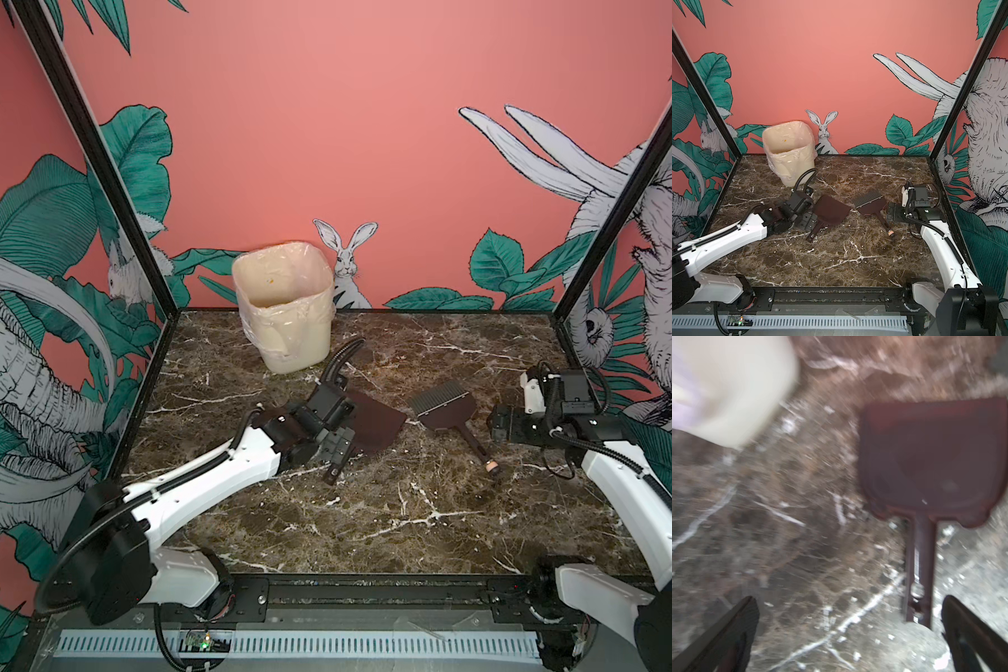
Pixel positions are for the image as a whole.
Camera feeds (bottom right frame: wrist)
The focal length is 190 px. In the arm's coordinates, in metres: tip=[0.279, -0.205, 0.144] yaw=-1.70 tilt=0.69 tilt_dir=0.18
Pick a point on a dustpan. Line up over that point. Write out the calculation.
Dustpan: pixel (936, 457)
Going straight down, the gripper lands at: (873, 565)
Error right in the image ≈ 0.079 m
Error up in the image ≈ 0.119 m
Image right, in the arm's axes = (cos(yaw), sin(yaw)) = (cos(-1.70), sin(-1.70)) = (-0.129, -0.992)
Image up, in the arm's axes = (-sin(yaw), cos(yaw)) = (0.992, -0.129)
Move = error right * image right + error up * image up = 0.079 * (-0.129, -0.992) + 0.119 * (0.992, -0.129) = (0.108, -0.094) m
Target = tip + move = (0.279, -0.205) + (0.108, -0.094) = (0.387, -0.299) m
Distance to move = sqrt(0.108^2 + (-0.094)^2) = 0.143 m
Lined up to begin with (within 0.02 m)? 0.143 >= 0.02, so no
